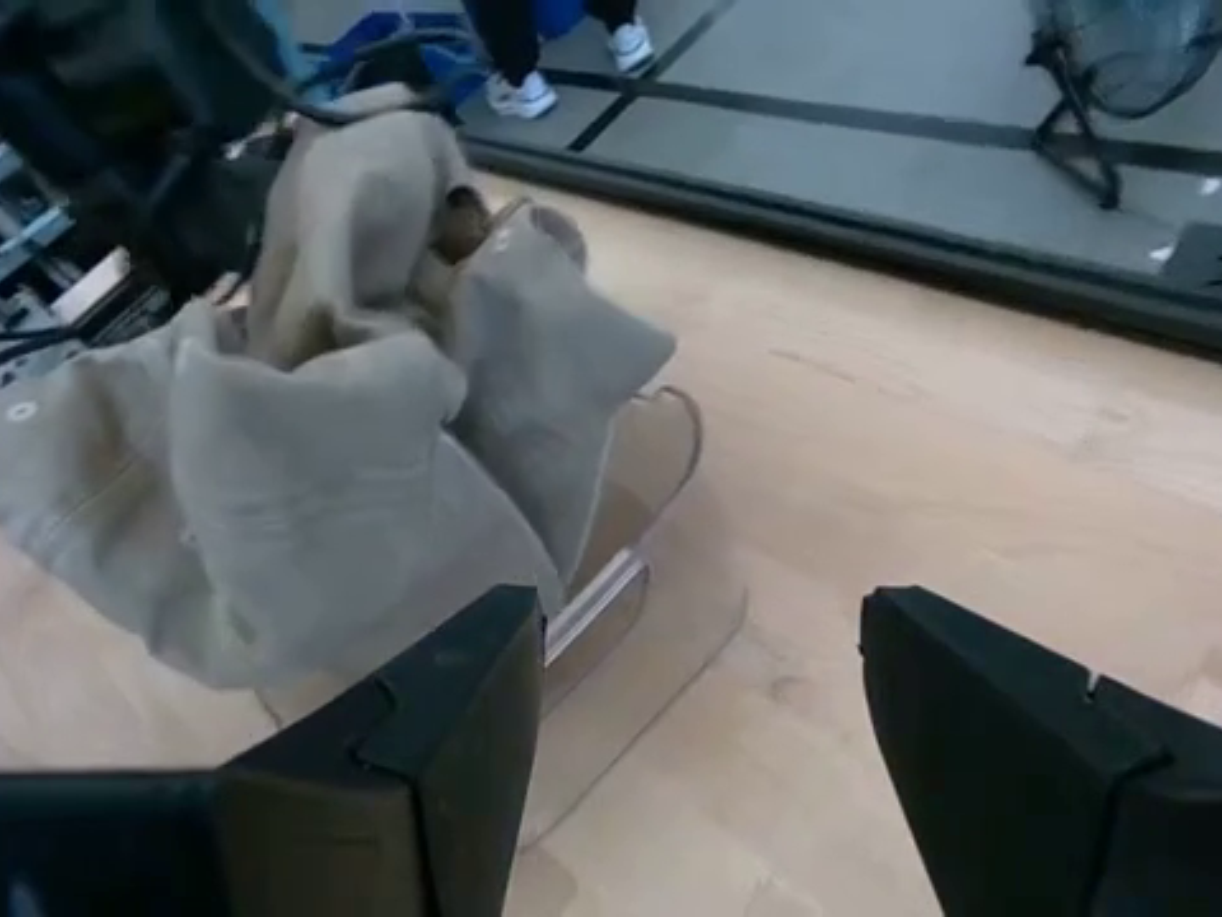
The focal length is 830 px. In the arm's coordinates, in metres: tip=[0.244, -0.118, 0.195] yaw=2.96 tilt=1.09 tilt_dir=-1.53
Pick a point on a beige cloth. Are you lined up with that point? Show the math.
Beige cloth: pixel (281, 487)
Spot straight below the gripper: (908, 907)
Error right in the image ≈ -0.121 m
Error up in the image ≈ 0.074 m
Image right, in the arm's axes = (cos(yaw), sin(yaw)) = (cos(2.96), sin(2.96)) = (-0.984, 0.181)
Image up, in the arm's axes = (-sin(yaw), cos(yaw)) = (-0.181, -0.984)
Move = error right × image right + error up × image up = -0.121 × (-0.984, 0.181) + 0.074 × (-0.181, -0.984) = (0.106, -0.095) m
Goal = tip + move = (0.244, -0.118) + (0.106, -0.095) = (0.350, -0.213) m
Distance to move = √(0.106² + (-0.095)²) = 0.142 m
Lined up (within 0.02 m)? 0.142 ≥ 0.02, so no
